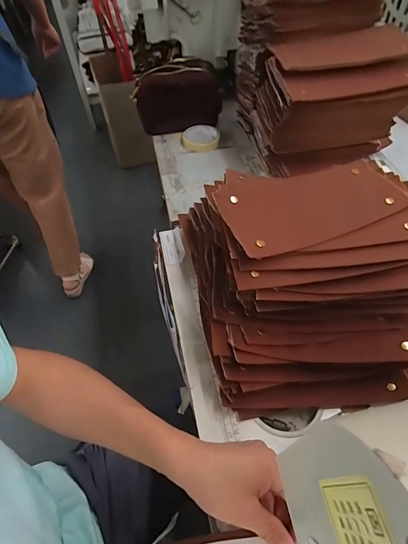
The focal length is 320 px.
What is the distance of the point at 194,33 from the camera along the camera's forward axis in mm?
810

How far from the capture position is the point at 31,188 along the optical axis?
102.5cm

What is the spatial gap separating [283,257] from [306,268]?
1.33 inches

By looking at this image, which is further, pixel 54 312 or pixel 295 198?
pixel 54 312

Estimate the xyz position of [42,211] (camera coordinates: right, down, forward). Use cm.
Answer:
(-55.4, -20.8, 110.5)

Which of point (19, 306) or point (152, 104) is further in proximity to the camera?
point (19, 306)

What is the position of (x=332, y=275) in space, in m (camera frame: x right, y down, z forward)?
(0.160, 0.004, 0.403)

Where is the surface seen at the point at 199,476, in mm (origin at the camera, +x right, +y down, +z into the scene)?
(-5, 196, 310)

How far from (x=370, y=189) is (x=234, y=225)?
211 mm

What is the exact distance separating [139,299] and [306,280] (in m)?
1.274

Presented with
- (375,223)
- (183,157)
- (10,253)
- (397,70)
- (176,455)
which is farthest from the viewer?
(10,253)

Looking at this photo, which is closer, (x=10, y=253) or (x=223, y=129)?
(x=223, y=129)

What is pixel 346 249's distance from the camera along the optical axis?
0.413 m

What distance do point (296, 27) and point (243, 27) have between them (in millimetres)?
109

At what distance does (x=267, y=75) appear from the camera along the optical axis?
0.596 meters

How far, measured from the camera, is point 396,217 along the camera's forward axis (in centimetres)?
42.4

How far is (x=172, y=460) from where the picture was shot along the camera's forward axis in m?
0.318

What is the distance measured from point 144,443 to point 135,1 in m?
2.639

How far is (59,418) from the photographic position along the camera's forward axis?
36.1 cm

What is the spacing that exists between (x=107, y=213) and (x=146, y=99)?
0.861 metres

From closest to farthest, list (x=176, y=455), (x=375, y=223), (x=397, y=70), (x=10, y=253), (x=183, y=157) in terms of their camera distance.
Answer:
(x=176, y=455) → (x=375, y=223) → (x=397, y=70) → (x=183, y=157) → (x=10, y=253)

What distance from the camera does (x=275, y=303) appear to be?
1.327 ft

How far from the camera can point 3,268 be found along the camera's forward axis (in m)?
1.452
